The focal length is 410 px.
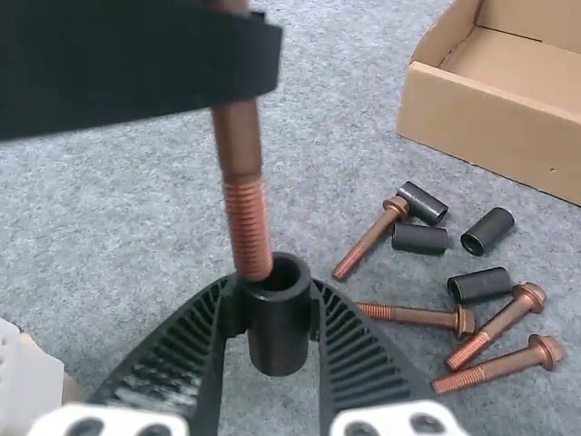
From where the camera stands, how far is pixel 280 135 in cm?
35.3

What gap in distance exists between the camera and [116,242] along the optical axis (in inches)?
11.82

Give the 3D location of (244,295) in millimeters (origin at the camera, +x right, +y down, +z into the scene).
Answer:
(-16, 22, 118)

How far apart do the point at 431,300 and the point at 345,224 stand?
79 mm

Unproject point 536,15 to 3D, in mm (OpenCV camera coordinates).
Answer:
(226, -193, 390)

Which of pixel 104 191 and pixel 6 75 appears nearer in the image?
pixel 6 75

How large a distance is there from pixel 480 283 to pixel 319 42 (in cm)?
29.5

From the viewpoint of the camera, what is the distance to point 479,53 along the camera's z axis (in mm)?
401

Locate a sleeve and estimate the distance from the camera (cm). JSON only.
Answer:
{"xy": [277, 341], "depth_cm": 12.4}

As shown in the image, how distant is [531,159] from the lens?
0.287 m

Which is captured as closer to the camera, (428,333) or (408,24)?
(428,333)

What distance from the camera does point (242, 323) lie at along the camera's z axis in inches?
4.88

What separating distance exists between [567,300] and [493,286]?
0.173 feet

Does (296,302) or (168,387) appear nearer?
(168,387)

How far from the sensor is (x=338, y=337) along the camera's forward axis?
0.103m

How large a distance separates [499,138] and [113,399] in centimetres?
29.0

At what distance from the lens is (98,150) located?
353mm

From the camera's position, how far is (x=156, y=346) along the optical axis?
93mm
